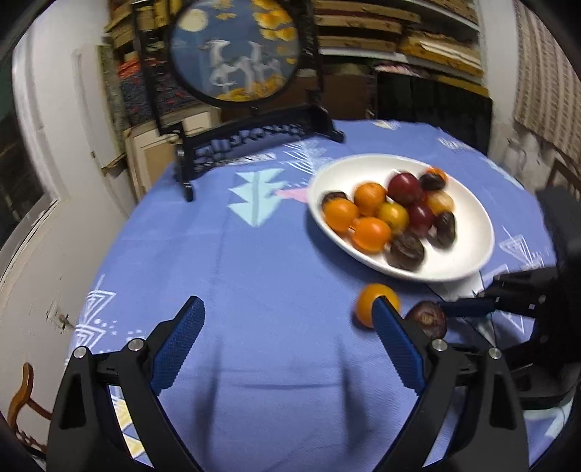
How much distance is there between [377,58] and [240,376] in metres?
1.500

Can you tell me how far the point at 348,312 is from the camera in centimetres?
18.6

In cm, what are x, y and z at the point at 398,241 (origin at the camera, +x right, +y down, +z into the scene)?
(10.9, 0.3, 20.0)

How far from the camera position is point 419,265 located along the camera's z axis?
7.47 inches

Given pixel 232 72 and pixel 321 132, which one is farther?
pixel 321 132

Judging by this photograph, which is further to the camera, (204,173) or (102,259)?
(102,259)

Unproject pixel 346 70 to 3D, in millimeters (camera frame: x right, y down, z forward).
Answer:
(332, -950, 969)

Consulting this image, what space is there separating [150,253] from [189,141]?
0.234 metres

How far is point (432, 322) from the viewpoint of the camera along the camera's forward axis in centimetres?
14.3

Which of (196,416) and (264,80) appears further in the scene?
(264,80)

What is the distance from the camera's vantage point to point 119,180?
1088mm

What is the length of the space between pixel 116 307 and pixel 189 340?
0.189 m

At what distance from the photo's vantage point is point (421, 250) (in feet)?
0.629

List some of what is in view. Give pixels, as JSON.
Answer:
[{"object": "orange fruit", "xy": [367, 305]}, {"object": "wooden chair", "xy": [22, 399]}]

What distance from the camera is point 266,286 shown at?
0.218 m

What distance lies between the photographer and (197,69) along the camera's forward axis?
0.300 metres

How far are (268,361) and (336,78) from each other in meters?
1.273

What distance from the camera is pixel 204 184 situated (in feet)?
1.316
